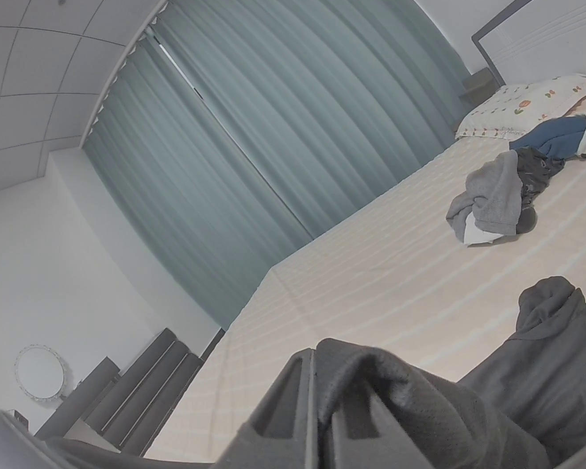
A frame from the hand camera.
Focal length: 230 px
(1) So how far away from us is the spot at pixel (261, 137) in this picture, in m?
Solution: 1.6
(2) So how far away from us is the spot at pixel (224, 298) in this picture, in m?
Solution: 2.4
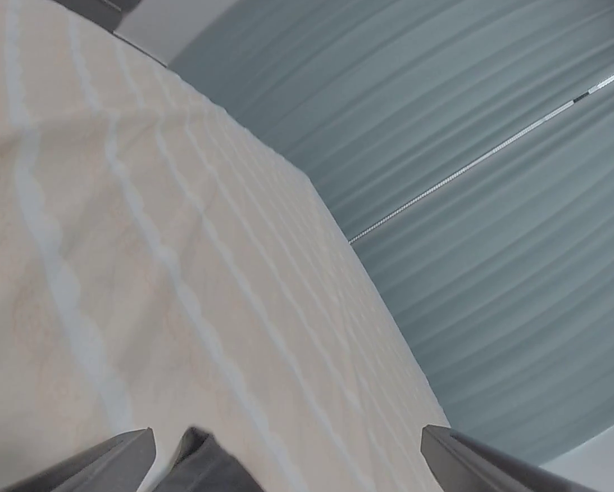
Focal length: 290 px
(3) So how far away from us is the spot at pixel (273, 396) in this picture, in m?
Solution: 0.2
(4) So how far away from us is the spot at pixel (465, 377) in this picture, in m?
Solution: 1.3
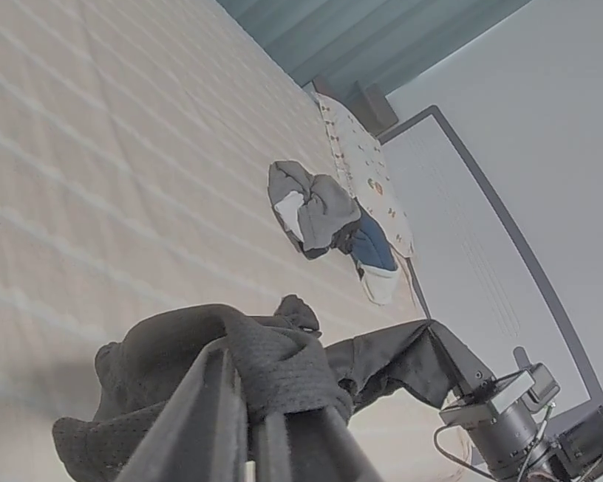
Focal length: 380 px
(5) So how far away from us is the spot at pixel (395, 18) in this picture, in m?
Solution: 1.7
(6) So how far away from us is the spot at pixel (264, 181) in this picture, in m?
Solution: 0.8
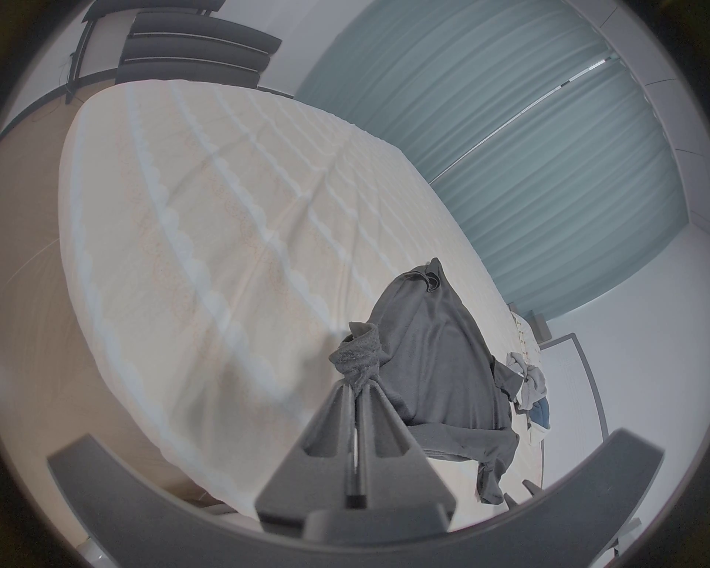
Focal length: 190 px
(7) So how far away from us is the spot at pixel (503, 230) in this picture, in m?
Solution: 1.2
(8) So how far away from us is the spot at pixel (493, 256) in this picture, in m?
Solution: 1.4
